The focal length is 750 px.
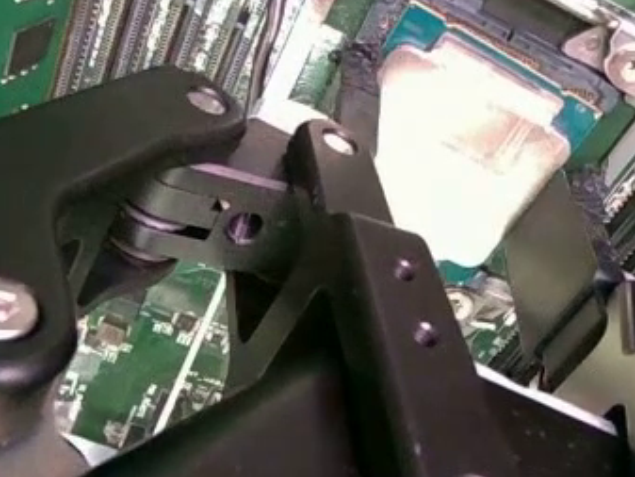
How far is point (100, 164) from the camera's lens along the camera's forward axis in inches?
3.40

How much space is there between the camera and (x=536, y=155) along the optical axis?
0.474 ft

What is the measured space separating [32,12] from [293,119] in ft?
0.17

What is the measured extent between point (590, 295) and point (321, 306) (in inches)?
2.04

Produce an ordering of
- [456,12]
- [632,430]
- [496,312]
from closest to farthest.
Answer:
[632,430], [456,12], [496,312]

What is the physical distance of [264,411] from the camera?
0.233ft

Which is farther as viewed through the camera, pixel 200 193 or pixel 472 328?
pixel 472 328

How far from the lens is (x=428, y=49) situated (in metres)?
0.14

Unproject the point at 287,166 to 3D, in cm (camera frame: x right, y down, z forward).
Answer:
(-0.4, -1.1, 11.3)

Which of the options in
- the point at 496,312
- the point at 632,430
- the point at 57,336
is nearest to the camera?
the point at 57,336

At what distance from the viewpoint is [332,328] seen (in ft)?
0.28

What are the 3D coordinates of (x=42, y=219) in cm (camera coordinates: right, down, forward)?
(-2.7, -0.2, 7.6)

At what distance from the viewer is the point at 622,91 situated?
14.0 centimetres

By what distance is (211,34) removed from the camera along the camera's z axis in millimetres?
148

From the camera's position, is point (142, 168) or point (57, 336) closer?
point (57, 336)

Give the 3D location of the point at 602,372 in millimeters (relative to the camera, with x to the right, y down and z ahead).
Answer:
(40, 19, 103)

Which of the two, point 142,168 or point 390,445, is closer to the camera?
point 390,445

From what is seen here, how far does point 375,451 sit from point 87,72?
0.11m

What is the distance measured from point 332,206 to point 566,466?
0.04m

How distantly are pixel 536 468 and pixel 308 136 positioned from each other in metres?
0.06

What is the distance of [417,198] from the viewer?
0.15 m

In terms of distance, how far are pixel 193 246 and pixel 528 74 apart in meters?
0.07

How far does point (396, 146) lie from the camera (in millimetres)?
147
